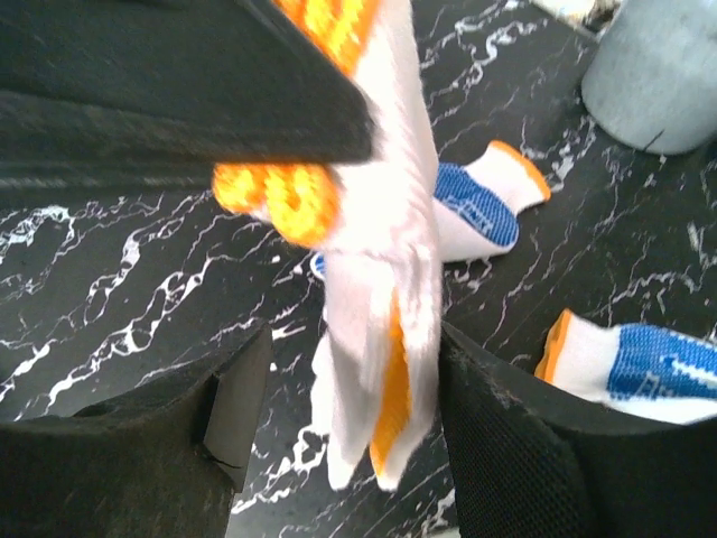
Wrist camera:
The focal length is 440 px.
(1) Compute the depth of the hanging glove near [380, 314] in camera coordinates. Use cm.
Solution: 10.6 centimeters.
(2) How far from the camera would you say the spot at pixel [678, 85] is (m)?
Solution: 0.371 meters.
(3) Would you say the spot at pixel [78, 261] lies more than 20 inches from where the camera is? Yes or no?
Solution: No.
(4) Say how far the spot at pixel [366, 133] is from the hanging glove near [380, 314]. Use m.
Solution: 0.045 meters.
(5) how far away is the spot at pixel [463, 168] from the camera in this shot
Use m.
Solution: 0.410 meters.
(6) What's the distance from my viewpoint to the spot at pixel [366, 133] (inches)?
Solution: 3.1 inches.
